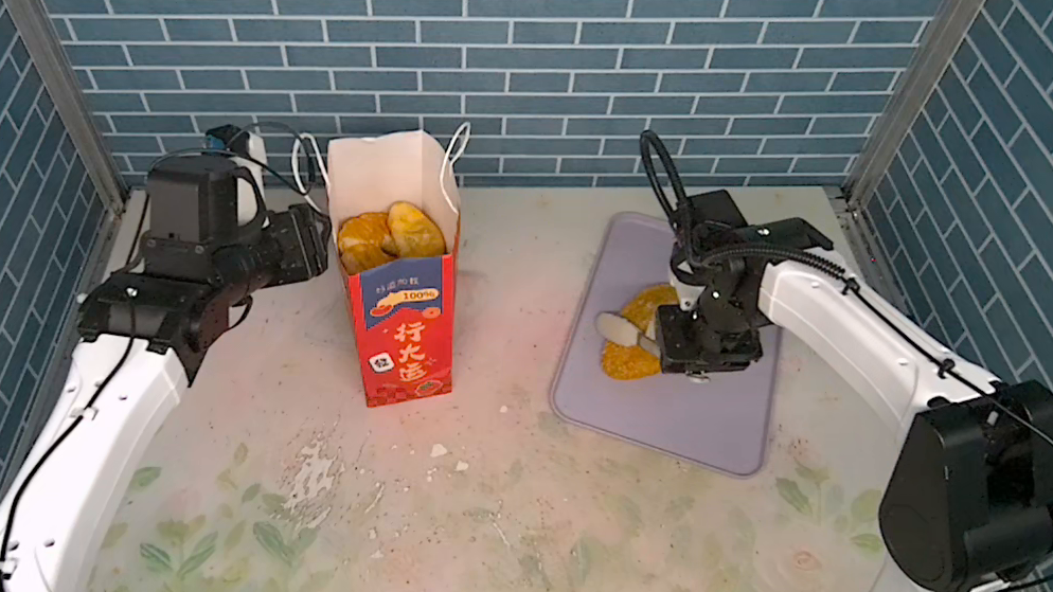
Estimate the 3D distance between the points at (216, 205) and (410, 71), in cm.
58.0
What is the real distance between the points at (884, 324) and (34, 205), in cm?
102.5
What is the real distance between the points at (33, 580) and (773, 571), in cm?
75.4
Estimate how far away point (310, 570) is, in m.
0.871
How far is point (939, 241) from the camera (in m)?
1.082
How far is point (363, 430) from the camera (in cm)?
98.2
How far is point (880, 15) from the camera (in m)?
1.047
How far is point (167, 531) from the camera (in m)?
0.897
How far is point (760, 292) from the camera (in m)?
0.652
